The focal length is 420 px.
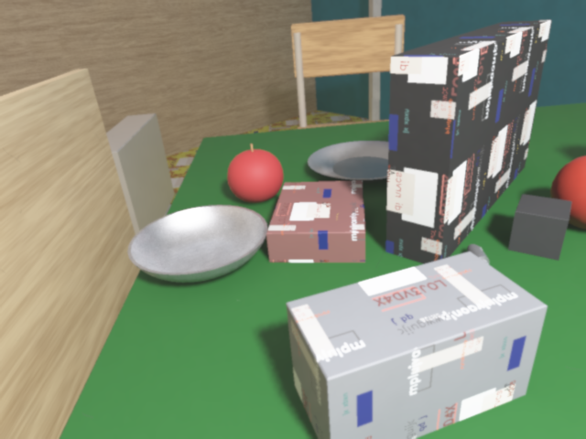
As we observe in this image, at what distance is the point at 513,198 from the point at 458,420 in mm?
337

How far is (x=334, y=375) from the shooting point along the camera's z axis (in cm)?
20.3

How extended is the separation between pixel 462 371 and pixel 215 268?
21.5cm

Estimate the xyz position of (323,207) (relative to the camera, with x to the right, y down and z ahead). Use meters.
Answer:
(0.033, -0.013, 0.452)

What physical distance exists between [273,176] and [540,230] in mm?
293

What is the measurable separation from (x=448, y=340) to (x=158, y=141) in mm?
2177

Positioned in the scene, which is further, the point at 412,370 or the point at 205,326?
the point at 205,326

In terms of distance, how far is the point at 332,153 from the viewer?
2.202 feet

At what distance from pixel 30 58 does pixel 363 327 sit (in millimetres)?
2752

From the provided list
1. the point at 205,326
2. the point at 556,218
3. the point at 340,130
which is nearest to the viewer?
the point at 205,326

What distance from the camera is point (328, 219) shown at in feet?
1.402

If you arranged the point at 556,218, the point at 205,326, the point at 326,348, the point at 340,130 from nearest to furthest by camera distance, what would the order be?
the point at 326,348
the point at 205,326
the point at 556,218
the point at 340,130

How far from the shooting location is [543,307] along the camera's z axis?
0.770 feet

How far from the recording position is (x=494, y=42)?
36.4cm

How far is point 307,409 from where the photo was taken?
0.871 feet

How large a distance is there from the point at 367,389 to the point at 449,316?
0.199ft

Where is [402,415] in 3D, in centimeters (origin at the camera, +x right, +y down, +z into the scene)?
(6.0, 10.8, 23.4)

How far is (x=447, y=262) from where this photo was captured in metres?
0.279

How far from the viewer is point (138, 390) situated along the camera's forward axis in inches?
11.68

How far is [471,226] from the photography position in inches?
17.50

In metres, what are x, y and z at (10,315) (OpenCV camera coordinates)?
(-0.346, 0.118, 0.520)

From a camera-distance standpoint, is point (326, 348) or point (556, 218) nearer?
point (326, 348)

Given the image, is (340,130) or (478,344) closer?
(478,344)
